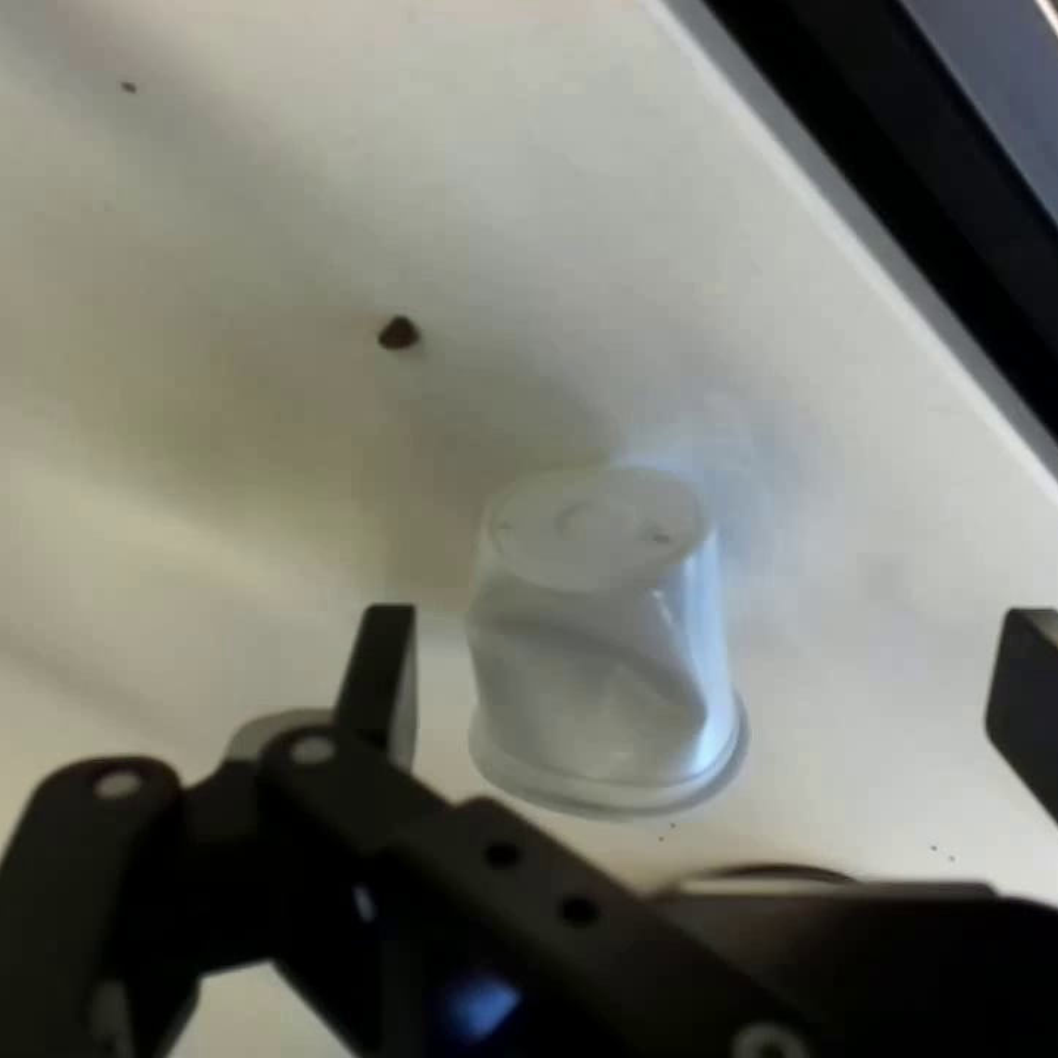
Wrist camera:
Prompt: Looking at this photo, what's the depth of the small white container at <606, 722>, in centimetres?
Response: 17.2 centimetres

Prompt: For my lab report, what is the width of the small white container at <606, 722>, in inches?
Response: 1.6 inches

